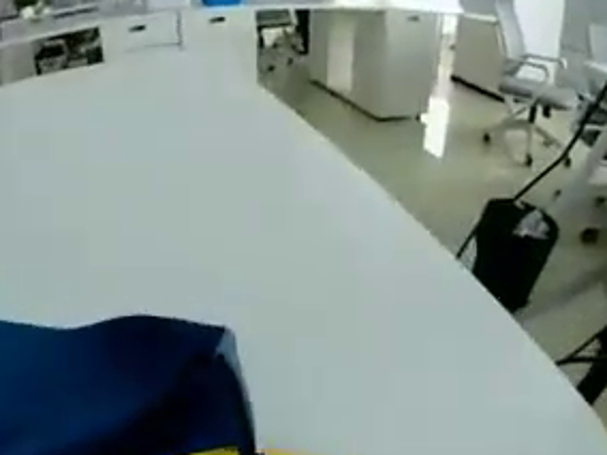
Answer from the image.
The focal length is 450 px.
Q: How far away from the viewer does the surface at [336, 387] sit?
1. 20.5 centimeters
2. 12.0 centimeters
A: 1
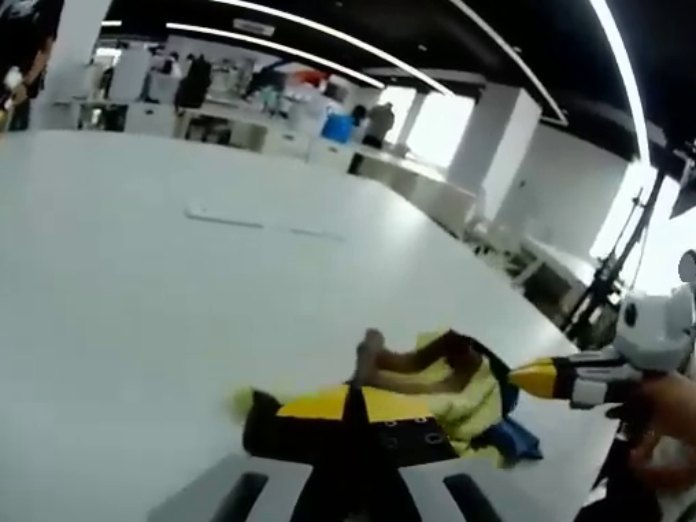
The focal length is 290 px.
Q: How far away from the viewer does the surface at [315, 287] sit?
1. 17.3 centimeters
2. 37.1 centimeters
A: 2
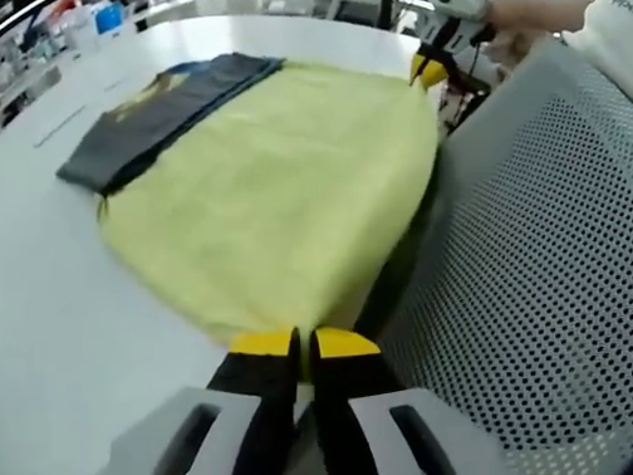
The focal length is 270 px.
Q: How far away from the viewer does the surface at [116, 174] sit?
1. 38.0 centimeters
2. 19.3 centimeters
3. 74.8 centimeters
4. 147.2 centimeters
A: 2
